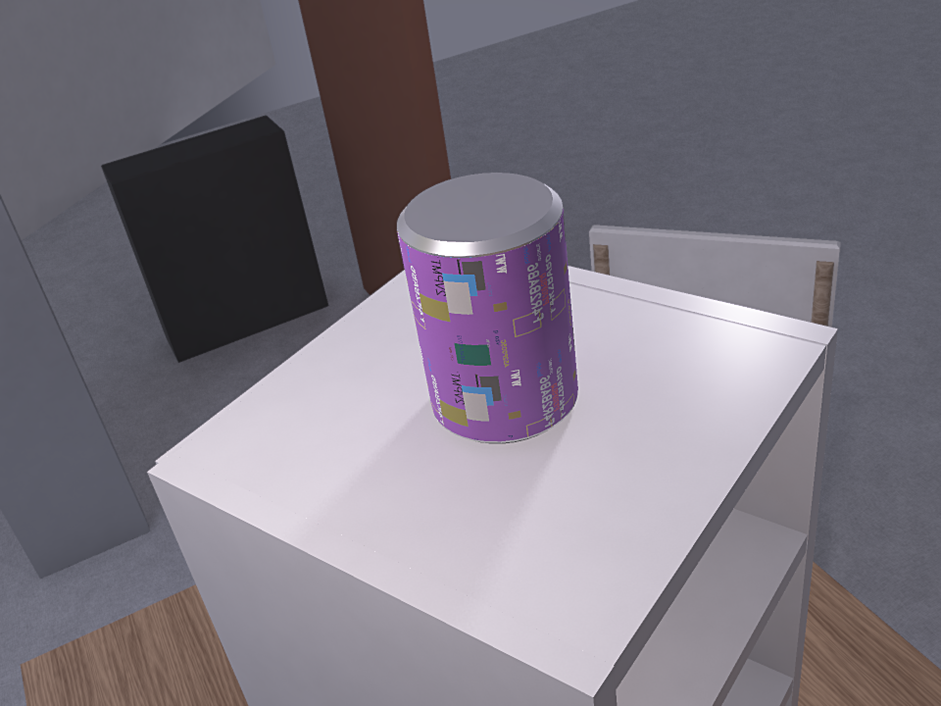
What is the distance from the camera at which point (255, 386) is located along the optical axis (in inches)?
20.72

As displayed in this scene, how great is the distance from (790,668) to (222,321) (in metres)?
2.682

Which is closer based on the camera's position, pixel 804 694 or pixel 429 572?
pixel 429 572

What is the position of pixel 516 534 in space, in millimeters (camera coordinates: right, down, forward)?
(19, 78, 411)

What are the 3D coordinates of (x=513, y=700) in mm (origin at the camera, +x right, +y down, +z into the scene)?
(17, 137, 379)

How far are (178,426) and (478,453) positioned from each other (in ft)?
8.295

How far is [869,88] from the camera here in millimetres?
4169

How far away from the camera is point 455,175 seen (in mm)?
4002

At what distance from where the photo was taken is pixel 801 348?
1.610ft

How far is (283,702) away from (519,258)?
11.99 inches

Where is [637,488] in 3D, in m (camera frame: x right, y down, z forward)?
(0.074, 0.060, 0.424)

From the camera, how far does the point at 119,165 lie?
284.7 centimetres

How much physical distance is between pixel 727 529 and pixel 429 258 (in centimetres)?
28.6

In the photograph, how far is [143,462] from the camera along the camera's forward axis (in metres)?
2.711

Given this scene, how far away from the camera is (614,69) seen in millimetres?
4773

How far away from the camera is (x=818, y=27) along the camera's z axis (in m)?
4.870

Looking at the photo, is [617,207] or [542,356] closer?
[542,356]

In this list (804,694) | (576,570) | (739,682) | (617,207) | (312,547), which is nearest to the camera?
(576,570)

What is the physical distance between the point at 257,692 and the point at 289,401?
0.183 meters

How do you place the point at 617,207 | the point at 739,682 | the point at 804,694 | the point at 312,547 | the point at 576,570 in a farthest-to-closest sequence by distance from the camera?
the point at 617,207, the point at 804,694, the point at 739,682, the point at 312,547, the point at 576,570

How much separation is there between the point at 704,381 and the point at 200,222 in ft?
8.674

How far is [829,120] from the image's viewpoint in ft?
13.000
